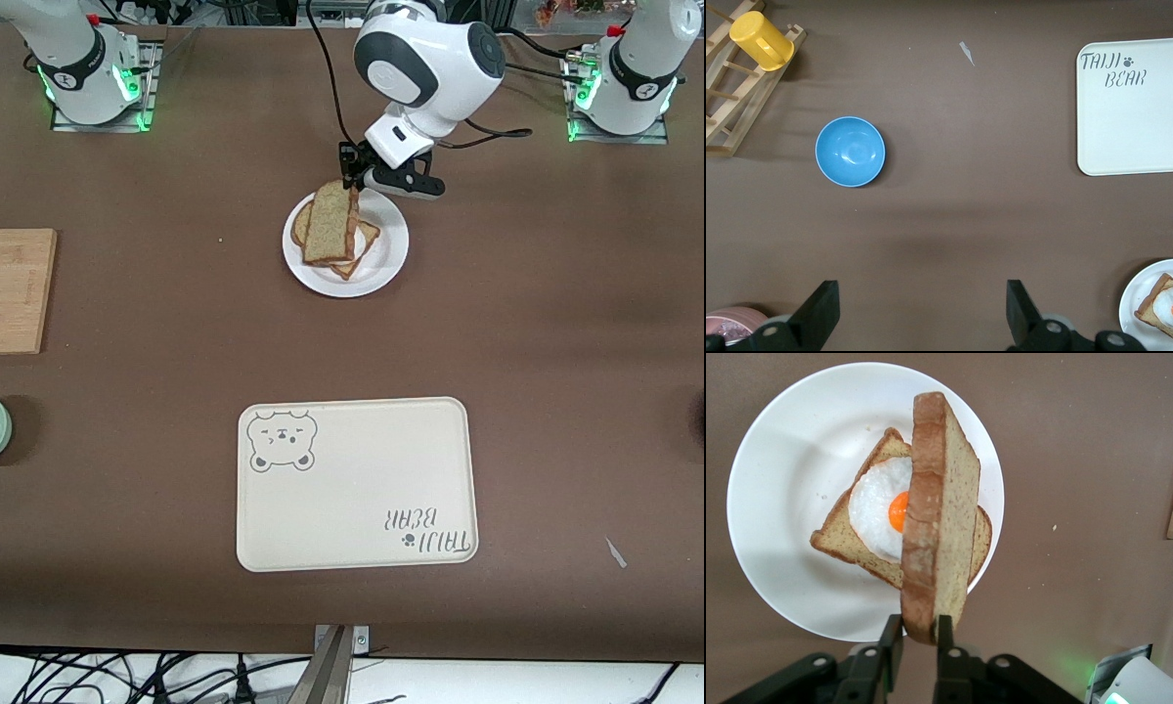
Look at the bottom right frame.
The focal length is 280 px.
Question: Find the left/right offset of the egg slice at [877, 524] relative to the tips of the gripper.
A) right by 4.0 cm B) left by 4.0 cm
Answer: B)

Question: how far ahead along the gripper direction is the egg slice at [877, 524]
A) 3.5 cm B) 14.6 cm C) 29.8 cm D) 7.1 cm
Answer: D)

